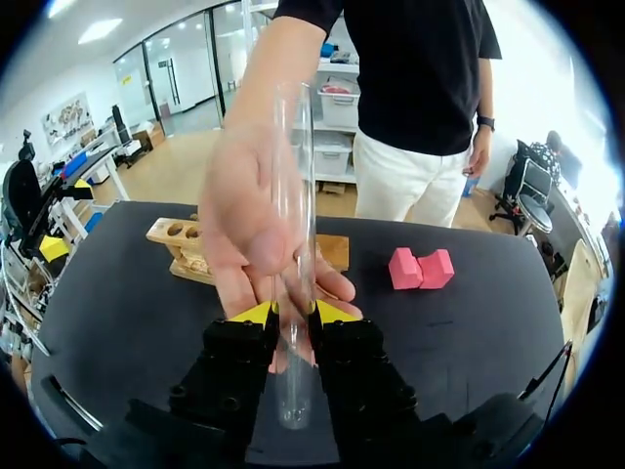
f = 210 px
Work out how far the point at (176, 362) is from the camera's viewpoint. 17.5 centimeters
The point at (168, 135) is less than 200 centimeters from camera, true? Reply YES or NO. NO
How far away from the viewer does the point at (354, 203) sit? 155.0 centimeters
